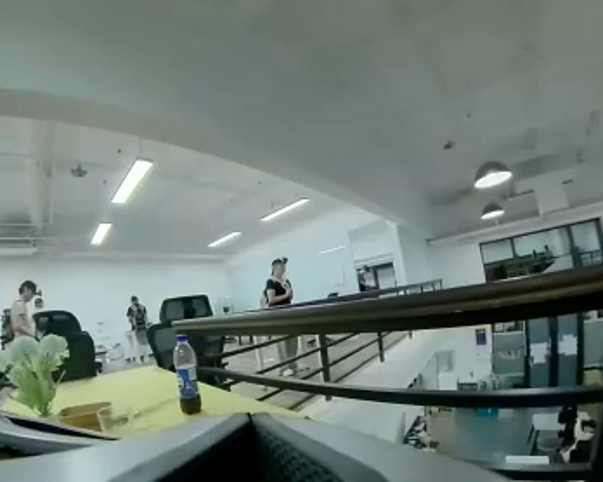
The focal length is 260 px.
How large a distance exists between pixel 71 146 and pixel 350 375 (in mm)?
4846

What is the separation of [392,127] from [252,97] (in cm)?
253.5

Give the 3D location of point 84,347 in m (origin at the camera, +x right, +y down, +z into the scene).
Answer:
(-1.220, 0.573, 1.081)

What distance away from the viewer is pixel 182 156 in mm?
4117

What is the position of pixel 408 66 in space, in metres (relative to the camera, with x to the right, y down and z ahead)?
(1.312, -2.083, 2.914)

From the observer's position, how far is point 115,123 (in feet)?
4.331

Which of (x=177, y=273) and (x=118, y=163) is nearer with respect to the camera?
(x=118, y=163)

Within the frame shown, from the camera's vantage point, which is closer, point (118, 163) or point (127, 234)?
point (118, 163)

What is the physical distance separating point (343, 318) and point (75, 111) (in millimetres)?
1726

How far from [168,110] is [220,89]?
555 millimetres

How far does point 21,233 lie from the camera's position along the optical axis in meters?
3.883

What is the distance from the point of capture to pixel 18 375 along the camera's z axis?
0.276 metres

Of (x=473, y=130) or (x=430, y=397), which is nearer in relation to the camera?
(x=430, y=397)

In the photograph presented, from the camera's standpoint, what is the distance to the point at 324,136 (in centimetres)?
287.7

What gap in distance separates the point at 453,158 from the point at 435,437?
572.3cm

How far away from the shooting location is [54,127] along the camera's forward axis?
2.318 m

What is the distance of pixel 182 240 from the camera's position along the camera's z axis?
20.626 feet

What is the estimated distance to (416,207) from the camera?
537.1 cm

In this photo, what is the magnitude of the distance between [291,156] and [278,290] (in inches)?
73.48

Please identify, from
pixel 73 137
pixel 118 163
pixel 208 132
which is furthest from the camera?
pixel 118 163

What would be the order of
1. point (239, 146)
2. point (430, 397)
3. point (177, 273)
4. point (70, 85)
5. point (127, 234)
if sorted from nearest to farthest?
point (430, 397) → point (70, 85) → point (239, 146) → point (127, 234) → point (177, 273)

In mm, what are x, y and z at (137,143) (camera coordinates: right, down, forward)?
(-2398, -1585, 3466)

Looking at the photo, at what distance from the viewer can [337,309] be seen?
26.70 inches
